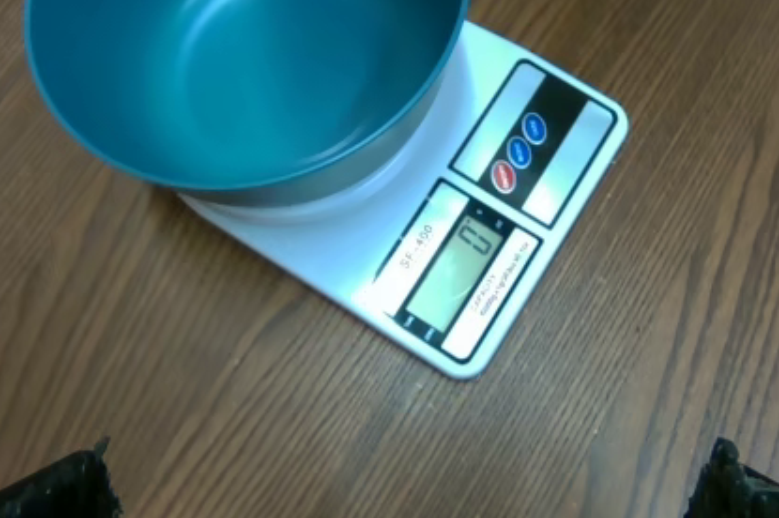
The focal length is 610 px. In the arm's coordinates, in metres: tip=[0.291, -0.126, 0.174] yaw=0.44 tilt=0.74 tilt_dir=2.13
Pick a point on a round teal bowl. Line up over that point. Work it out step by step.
Round teal bowl: pixel (237, 53)
Where the gripper would land: (452, 459)
Offset right in the image ≈ -0.100 m
Offset up in the image ≈ 0.184 m
Image right, in the arm's axes = (cos(yaw), sin(yaw)) = (cos(0.44), sin(0.44)) = (0.905, 0.426)
Image up, in the arm's axes = (-sin(yaw), cos(yaw)) = (-0.426, 0.905)
Move = offset right × image right + offset up × image up = -0.100 × (0.905, 0.426) + 0.184 × (-0.426, 0.905) = (-0.169, 0.124) m
Goal = tip + move = (0.291, -0.126) + (-0.169, 0.124) = (0.122, -0.002) m
Distance to move = √((-0.169)² + 0.124²) = 0.210 m
Already lined up (within 0.02 m)? 0.210 ≥ 0.02, so no
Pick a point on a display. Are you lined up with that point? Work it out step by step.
Display: pixel (468, 252)
Where the gripper would land: (452, 459)
Offset right in the image ≈ 0.009 m
Offset up in the image ≈ 0.091 m
Image right, in the arm's axes = (cos(yaw), sin(yaw)) = (cos(0.44), sin(0.44)) = (0.905, 0.426)
Image up, in the arm's axes = (-sin(yaw), cos(yaw)) = (-0.426, 0.905)
Move = offset right × image right + offset up × image up = 0.009 × (0.905, 0.426) + 0.091 × (-0.426, 0.905) = (-0.031, 0.086) m
Goal = tip + move = (0.291, -0.126) + (-0.031, 0.086) = (0.260, -0.040) m
Distance to move = √((-0.031)² + 0.086²) = 0.091 m
Lined up (within 0.02 m)? 0.091 ≥ 0.02, so no
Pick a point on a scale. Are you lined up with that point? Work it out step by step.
Scale: pixel (425, 248)
Where the gripper would land: (452, 459)
Offset right in the image ≈ -0.012 m
Offset up in the image ≈ 0.093 m
Image right, in the arm's axes = (cos(yaw), sin(yaw)) = (cos(0.44), sin(0.44)) = (0.905, 0.426)
Image up, in the arm's axes = (-sin(yaw), cos(yaw)) = (-0.426, 0.905)
Move = offset right × image right + offset up × image up = -0.012 × (0.905, 0.426) + 0.093 × (-0.426, 0.905) = (-0.050, 0.079) m
Goal = tip + move = (0.291, -0.126) + (-0.050, 0.079) = (0.241, -0.047) m
Distance to move = √((-0.050)² + 0.079²) = 0.093 m
Lined up (within 0.02 m)? 0.093 ≥ 0.02, so no
